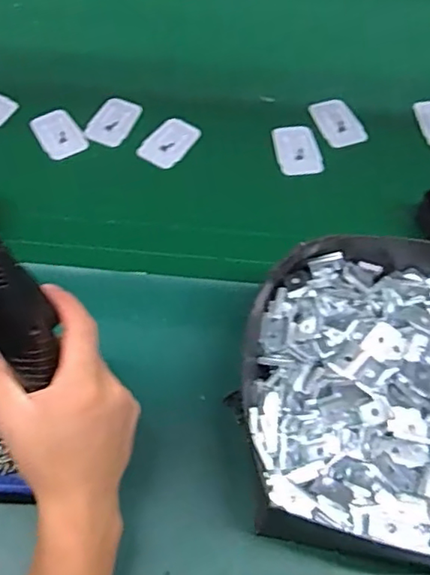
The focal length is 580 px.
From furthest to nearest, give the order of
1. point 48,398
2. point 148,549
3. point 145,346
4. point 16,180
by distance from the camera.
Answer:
point 16,180 > point 145,346 > point 148,549 > point 48,398

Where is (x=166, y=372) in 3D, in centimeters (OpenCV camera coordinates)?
(-4.4, 7.7, 51.2)

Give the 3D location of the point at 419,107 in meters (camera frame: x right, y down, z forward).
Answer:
(0.233, -0.205, 0.714)

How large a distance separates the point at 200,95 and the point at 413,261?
33.0cm

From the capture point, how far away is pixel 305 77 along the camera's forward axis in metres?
0.73

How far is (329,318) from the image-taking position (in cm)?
52.4

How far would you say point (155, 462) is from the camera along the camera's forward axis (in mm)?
473

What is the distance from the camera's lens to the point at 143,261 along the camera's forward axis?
1.891 feet

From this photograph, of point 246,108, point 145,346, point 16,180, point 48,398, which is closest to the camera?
point 48,398

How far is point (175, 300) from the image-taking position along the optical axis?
53.8 cm

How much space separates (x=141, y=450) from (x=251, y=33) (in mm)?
545

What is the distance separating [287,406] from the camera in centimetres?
44.9

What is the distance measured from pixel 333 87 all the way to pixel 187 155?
206 millimetres

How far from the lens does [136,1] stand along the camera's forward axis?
0.78m

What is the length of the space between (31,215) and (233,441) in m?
0.31

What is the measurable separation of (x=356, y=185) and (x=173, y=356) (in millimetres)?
284

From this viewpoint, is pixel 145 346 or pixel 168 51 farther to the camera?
pixel 168 51

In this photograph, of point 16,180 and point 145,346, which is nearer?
point 145,346

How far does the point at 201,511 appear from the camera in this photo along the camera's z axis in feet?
1.47

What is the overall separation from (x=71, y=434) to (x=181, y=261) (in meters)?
0.27

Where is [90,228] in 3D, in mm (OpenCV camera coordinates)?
(-129, -58, 591)

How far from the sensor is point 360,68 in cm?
74.6

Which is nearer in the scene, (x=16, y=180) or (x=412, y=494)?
(x=412, y=494)
